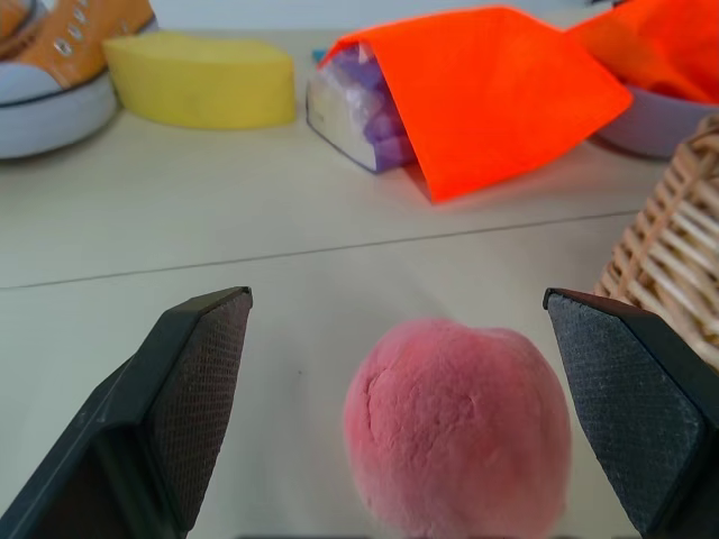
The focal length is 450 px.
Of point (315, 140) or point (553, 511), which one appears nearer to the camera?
point (553, 511)

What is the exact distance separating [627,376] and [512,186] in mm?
254

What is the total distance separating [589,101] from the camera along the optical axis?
0.300 metres

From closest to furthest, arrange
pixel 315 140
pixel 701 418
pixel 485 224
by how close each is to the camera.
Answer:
pixel 701 418, pixel 485 224, pixel 315 140

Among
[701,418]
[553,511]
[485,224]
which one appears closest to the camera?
[701,418]

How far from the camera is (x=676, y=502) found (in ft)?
0.202

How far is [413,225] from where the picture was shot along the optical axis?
268 millimetres

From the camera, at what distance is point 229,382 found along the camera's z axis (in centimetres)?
9.0

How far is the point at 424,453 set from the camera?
11.4 centimetres

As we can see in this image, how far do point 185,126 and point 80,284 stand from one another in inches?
6.84

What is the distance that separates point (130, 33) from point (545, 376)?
1.359ft

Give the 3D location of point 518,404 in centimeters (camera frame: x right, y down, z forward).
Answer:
(4.1, 3.5, 11.5)

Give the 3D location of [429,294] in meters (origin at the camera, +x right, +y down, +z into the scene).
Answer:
(0.035, 0.012, 0.222)

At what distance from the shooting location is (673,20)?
0.291m

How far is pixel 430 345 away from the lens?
0.128 meters

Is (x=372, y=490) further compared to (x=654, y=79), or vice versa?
(x=654, y=79)

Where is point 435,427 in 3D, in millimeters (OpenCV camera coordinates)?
(20, 41, 115)

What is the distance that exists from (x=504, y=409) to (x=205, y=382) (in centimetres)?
7.7

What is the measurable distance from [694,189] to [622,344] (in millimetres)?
107

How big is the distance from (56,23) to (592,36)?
377 mm

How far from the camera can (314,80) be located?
13.12 inches

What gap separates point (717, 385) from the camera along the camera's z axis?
0.061 meters
